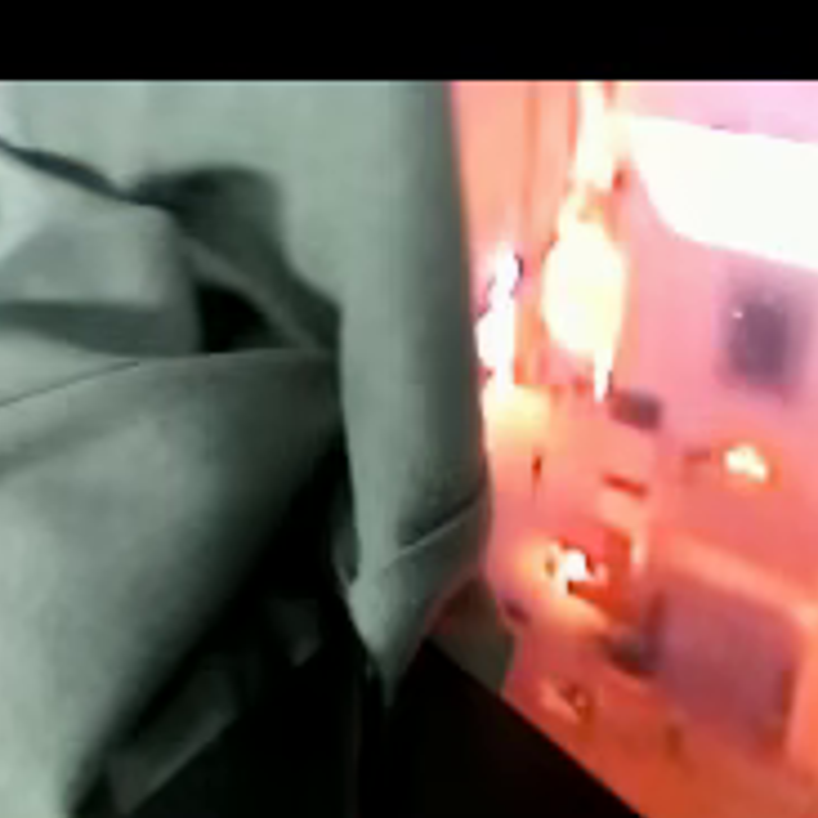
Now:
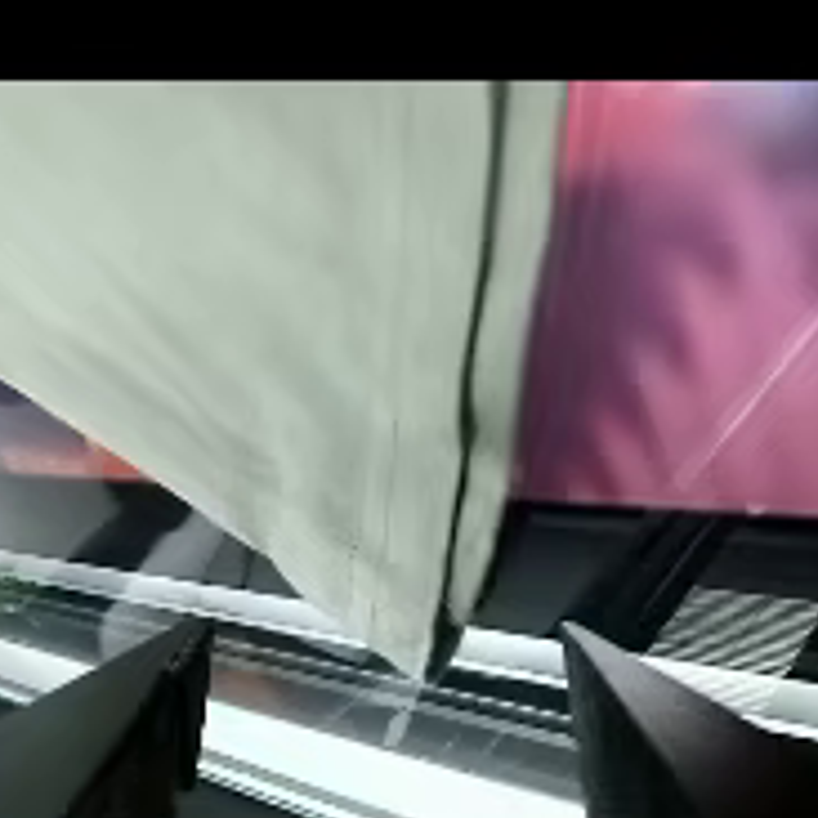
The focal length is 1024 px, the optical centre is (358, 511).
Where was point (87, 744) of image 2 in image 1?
on the gripper
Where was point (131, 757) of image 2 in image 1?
on the gripper
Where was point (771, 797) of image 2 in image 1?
on the gripper
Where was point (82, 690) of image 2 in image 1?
on the gripper
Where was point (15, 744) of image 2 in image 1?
on the gripper
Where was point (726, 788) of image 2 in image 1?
on the gripper
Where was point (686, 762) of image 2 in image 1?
on the gripper
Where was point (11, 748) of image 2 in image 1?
on the gripper
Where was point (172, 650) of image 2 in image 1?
on the gripper
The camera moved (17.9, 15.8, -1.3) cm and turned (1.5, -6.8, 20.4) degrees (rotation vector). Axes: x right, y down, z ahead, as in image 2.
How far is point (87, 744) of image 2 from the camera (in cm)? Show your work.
Same point in image 1: it moves with the camera, so can't triangulate
Depth by eye: about 15.0 cm
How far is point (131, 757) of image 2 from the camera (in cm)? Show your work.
Same point in image 1: it moves with the camera, so can't triangulate
Depth by eye: about 16.6 cm
